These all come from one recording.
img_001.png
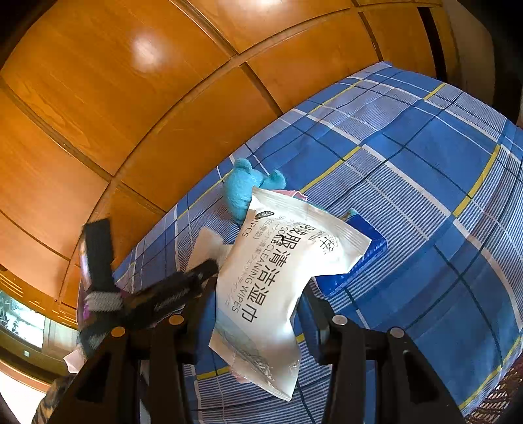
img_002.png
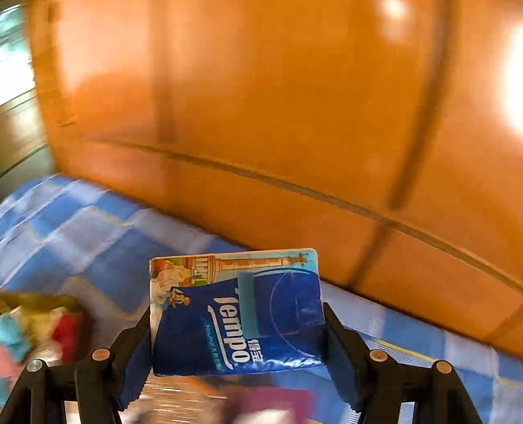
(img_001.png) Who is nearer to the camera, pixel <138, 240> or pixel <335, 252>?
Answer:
Pixel <335, 252>
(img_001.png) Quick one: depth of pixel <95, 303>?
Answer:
10.4 cm
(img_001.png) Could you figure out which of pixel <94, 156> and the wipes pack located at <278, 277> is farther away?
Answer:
Pixel <94, 156>
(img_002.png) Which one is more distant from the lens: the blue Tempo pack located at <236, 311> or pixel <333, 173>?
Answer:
Pixel <333, 173>
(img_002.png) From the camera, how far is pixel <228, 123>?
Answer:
33.4 cm
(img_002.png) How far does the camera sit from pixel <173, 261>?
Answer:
9.8 cm
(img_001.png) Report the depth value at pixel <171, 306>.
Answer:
14.3 cm
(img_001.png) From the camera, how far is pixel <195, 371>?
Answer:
20.2 cm
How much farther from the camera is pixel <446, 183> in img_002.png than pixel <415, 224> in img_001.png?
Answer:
8.9 cm
